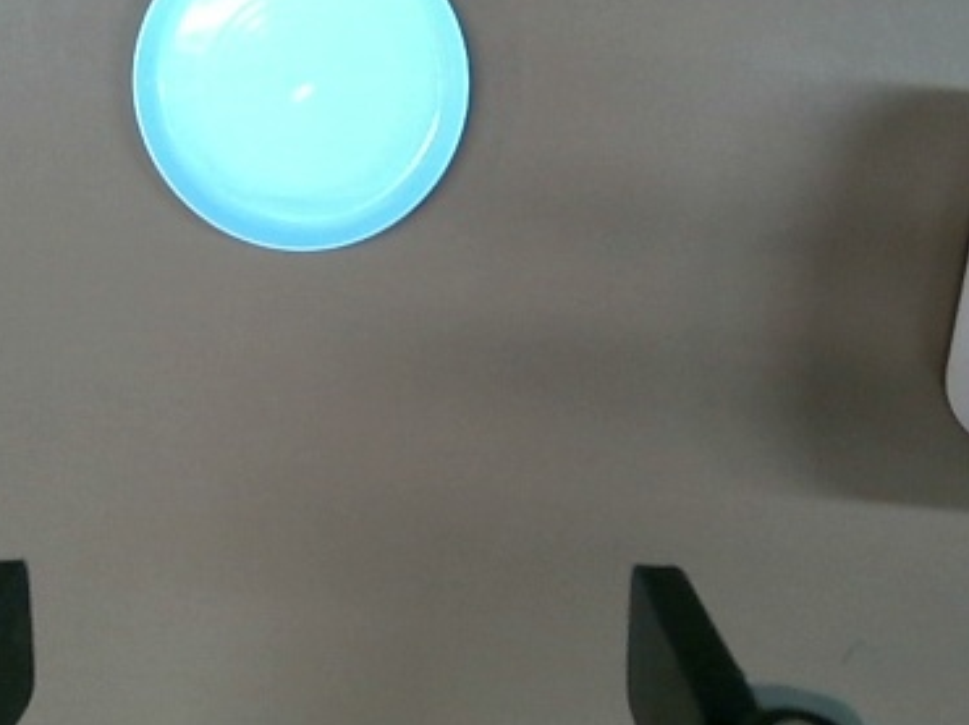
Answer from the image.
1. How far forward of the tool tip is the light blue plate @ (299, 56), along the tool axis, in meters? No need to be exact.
~0.42 meters.
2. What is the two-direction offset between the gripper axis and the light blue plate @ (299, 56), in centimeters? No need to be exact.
4 centimeters left, then 13 centimeters up.
